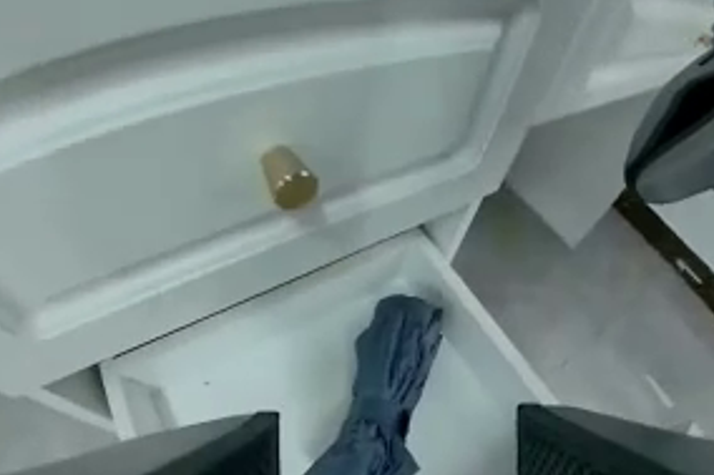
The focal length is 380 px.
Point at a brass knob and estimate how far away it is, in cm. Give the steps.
Pixel: (290, 182)
Opposite edges: (273, 146), (304, 207)
Size in the image = √((304 - 273)² + (207 - 146)²) = 68 px
Actual size ≈ 2.9 cm
Depth = focal length · actual size / size in the image = 380 · 2.9 / 68 = 16.2 cm
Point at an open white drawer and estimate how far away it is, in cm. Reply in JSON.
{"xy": [483, 463], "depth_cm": 36.1}
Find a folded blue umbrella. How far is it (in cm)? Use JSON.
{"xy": [373, 438], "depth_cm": 28.9}
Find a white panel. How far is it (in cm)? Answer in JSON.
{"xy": [104, 162], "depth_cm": 11.4}
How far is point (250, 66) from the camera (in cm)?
12.3
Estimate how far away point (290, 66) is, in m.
0.133
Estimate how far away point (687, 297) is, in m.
0.951
